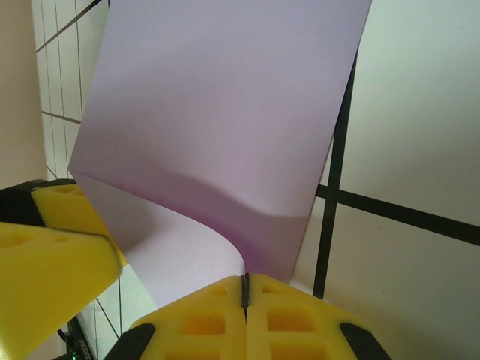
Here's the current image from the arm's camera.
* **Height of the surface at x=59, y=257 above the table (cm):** 6.4
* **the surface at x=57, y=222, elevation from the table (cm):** 5.6
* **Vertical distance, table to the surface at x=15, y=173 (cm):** 4.6
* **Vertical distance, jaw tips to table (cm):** 1.9
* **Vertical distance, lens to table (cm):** 7.6
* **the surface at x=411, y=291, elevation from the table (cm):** 0.0
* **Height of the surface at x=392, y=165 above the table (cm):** 0.0
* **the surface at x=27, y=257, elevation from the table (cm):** 7.2
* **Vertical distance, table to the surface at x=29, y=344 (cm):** 7.4
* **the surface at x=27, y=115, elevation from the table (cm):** 1.9
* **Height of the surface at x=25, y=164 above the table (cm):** 3.0
